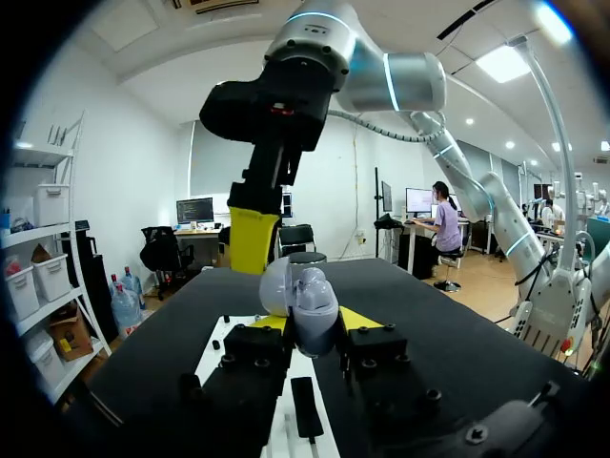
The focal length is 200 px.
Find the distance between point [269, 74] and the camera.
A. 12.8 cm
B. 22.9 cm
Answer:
A. 12.8 cm
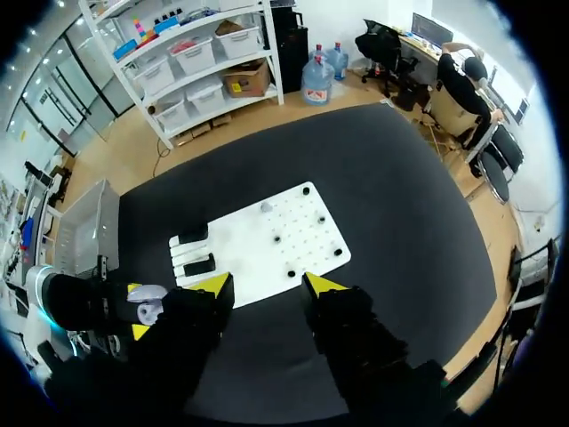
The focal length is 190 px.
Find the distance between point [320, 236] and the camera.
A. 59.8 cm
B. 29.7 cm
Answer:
B. 29.7 cm
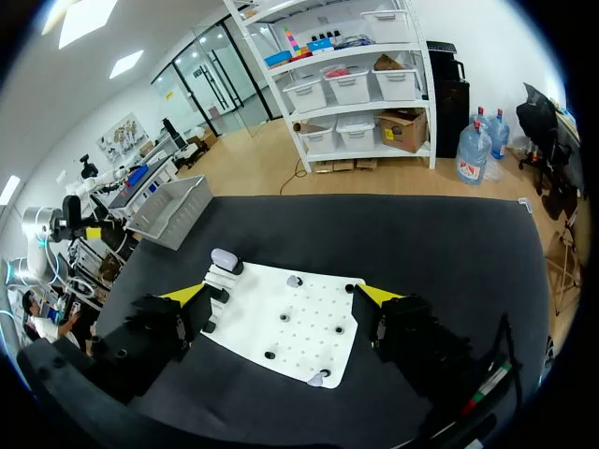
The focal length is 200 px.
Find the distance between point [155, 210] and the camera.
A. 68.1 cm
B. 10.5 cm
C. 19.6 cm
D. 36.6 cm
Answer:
A. 68.1 cm
